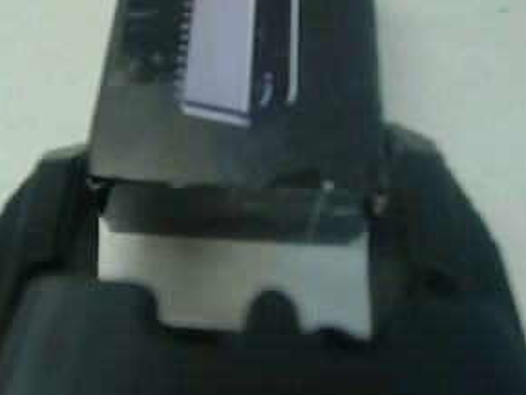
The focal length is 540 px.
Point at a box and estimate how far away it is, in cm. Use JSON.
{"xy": [238, 123], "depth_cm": 9.7}
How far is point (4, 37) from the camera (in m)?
0.167
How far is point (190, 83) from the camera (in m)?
0.102
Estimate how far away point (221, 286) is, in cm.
12.8
